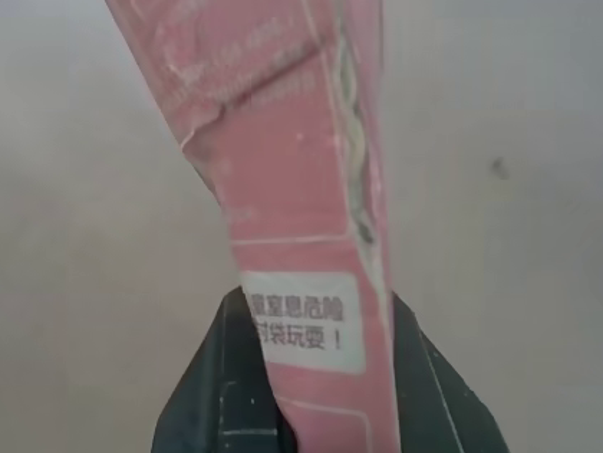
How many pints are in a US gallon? Eight pints
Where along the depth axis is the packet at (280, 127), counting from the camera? 0.060 m.
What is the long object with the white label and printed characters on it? It looks like a plastic packet or wrapper.
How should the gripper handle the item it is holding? It should hold it gently but firmly, since the thin material can crumple or tear.
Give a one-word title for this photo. Grasp
